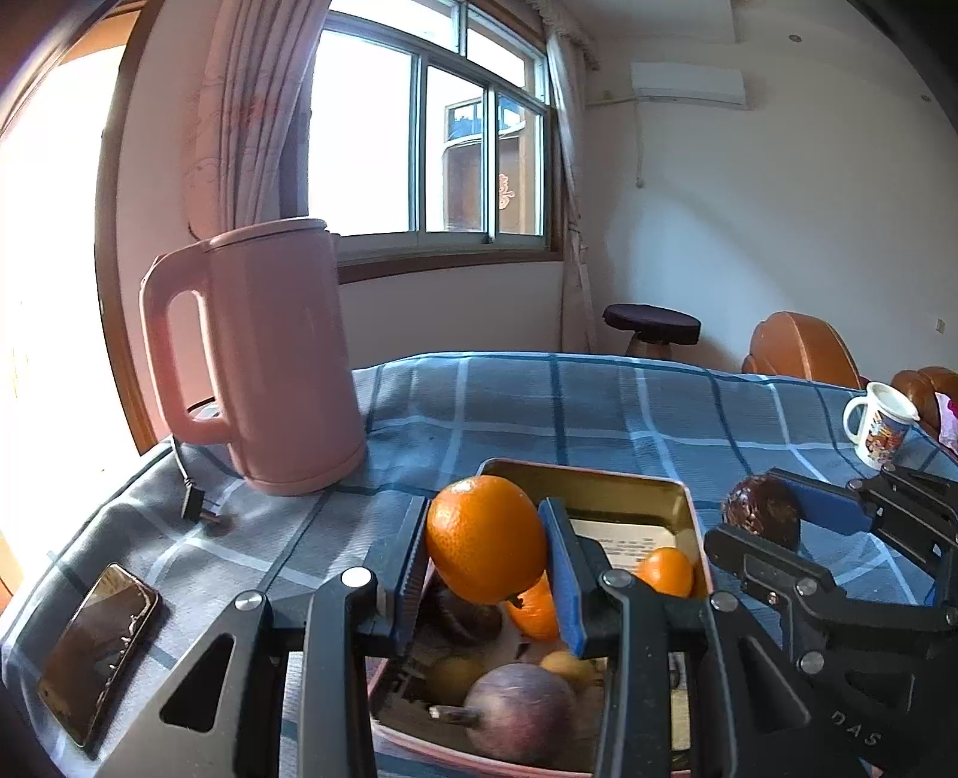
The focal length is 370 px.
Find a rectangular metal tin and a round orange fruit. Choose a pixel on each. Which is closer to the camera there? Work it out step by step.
Rectangular metal tin: at (599, 479), depth ≈ 25.1 cm
Round orange fruit: at (484, 539), depth ≈ 9.4 cm
Compare the depths: 9.4 < 25.1
Closer to the camera: round orange fruit
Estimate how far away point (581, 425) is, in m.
0.37
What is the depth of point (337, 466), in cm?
31.2
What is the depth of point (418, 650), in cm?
16.1
